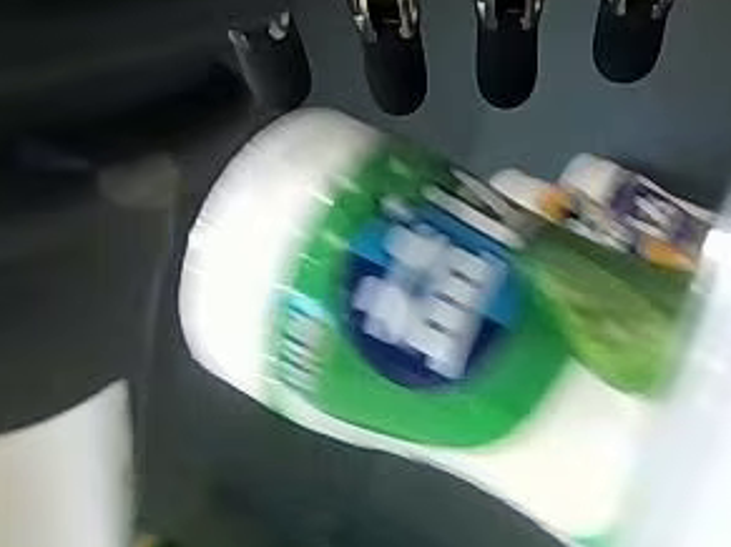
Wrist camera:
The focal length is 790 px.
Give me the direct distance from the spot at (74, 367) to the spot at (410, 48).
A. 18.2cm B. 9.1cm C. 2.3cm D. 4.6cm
B
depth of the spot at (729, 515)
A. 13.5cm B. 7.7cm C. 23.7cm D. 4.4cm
A
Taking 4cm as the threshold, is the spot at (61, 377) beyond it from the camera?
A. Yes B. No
A
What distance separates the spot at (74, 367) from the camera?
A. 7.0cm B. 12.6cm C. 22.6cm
A
